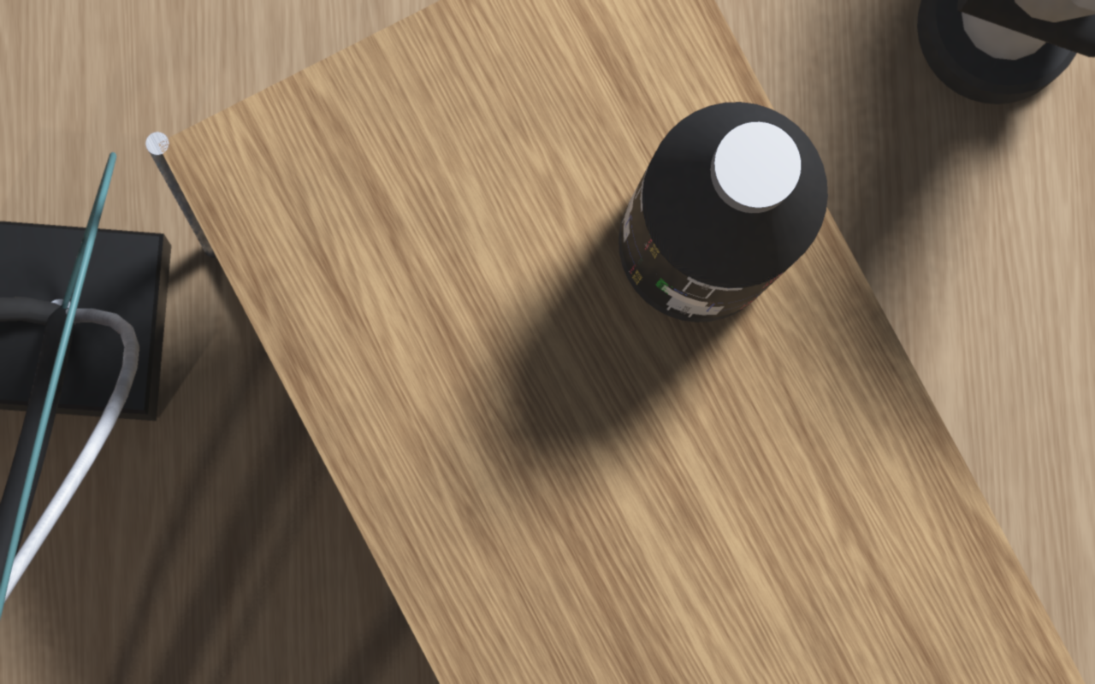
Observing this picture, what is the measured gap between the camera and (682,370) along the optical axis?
43.05 inches

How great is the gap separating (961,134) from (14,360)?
0.52 meters

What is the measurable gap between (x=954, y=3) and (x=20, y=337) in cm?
52.0

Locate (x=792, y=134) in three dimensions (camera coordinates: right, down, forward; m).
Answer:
(0.089, -0.076, 0.960)

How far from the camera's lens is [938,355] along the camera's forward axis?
55.75 inches

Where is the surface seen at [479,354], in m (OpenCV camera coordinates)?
(-0.028, 0.005, 1.090)

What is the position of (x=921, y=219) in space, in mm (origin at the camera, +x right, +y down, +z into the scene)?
(203, -66, 1423)

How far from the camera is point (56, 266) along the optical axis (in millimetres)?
1348

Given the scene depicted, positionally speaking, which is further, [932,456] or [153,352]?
[153,352]

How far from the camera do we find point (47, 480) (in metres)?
1.38

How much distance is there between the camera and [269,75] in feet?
4.64

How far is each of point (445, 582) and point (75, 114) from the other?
1.464ft

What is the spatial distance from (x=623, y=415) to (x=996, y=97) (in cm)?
41.7

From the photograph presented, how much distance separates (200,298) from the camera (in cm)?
139.9

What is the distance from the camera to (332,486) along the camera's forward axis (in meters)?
1.39

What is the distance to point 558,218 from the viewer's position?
3.601ft

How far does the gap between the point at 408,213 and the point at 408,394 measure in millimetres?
76

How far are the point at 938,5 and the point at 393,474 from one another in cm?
47.9

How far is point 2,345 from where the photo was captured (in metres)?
1.34

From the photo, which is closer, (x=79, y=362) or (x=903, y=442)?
(x=903, y=442)

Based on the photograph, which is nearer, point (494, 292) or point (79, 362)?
point (494, 292)
